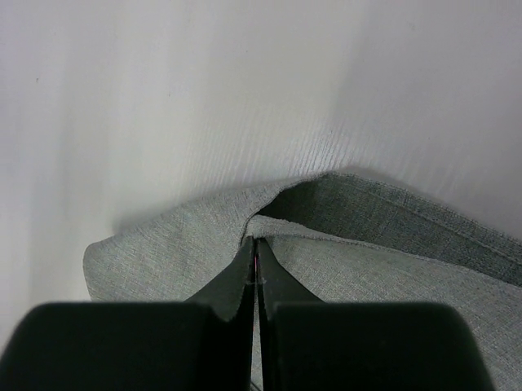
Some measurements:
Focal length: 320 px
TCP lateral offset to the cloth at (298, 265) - Right 0.023 m
